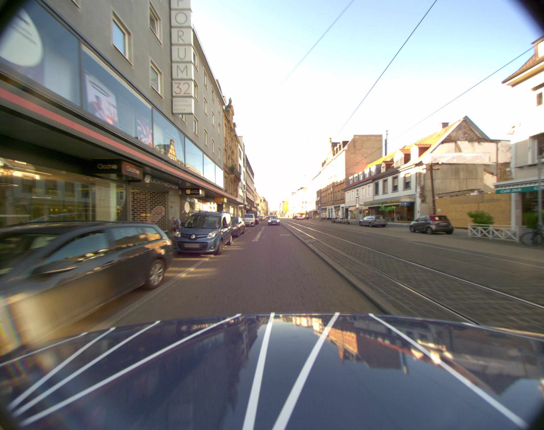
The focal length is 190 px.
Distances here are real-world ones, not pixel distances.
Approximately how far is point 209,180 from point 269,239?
8.94m

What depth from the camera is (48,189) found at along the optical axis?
9377 mm

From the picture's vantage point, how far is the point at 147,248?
13.4 feet

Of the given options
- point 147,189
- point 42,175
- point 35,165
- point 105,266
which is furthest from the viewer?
point 147,189

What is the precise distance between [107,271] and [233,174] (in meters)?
26.8

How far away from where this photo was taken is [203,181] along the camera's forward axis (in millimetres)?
15934

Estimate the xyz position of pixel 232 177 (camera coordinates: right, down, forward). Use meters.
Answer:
(-6.13, -5.87, 28.67)

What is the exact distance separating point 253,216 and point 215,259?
72.9ft

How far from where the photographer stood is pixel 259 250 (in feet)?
30.0

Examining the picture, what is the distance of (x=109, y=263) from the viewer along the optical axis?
3.05 meters

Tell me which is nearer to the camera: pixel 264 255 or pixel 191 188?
pixel 264 255

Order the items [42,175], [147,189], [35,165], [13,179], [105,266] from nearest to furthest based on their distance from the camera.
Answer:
[105,266]
[35,165]
[42,175]
[13,179]
[147,189]

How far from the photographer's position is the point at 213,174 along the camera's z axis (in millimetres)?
21839

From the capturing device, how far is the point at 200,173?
15.7 m

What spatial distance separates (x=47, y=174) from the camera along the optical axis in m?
6.20

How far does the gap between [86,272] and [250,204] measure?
5638 cm

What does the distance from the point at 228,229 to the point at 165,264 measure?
409 cm

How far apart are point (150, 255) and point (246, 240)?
8.96m

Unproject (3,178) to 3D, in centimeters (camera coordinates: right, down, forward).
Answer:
(-961, -135, 680)

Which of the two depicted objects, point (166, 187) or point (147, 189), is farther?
point (166, 187)

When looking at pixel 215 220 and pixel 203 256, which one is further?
pixel 215 220

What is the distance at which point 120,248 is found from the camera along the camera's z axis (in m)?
3.68

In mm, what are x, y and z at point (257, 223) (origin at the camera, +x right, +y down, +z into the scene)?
(-2770, 1116, 33822)
